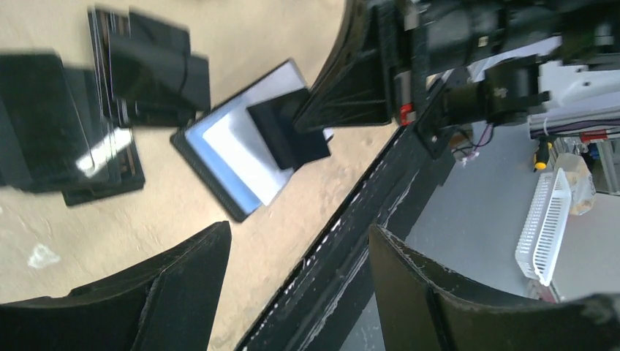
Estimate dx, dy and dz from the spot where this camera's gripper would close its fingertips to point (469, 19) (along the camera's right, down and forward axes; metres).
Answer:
(0.107, -0.126, 0.051)

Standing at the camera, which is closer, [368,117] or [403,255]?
[403,255]

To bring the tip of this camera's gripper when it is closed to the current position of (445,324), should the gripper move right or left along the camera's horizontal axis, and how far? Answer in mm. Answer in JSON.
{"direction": "right", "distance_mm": 34}

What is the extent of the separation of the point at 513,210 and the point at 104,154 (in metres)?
0.740

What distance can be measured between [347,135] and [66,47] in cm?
29.0

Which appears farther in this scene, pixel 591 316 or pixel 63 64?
pixel 63 64

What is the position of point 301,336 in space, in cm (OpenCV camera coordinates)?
(-1.5, 17.6, 35.0)

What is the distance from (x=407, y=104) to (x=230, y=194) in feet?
0.596

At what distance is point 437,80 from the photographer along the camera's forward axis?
0.523m

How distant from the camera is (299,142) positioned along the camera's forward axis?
29.0cm

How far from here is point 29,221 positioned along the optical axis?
222 mm

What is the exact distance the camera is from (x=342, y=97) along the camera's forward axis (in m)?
0.244

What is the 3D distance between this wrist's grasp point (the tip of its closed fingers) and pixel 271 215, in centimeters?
19.4

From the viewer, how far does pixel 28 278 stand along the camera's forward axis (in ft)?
0.724

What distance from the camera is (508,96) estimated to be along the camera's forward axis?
420mm

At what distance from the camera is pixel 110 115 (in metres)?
0.238

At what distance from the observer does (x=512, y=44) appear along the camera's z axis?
0.215 metres

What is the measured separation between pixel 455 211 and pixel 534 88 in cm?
22.5

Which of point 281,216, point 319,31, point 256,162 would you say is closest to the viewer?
point 256,162

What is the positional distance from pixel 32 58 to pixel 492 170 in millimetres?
688

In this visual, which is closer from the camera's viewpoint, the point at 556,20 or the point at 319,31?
the point at 556,20

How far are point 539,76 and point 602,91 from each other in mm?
66

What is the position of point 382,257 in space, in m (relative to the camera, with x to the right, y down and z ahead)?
(0.025, 0.029, 0.116)

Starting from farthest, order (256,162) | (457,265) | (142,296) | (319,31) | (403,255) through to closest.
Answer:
(457,265)
(319,31)
(256,162)
(403,255)
(142,296)

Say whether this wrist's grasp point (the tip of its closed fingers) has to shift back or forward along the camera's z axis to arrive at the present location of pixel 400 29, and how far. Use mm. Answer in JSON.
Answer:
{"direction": "forward", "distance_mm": 48}

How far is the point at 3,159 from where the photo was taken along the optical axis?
20.0 cm

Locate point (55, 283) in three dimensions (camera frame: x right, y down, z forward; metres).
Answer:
(-0.192, 0.078, 0.230)
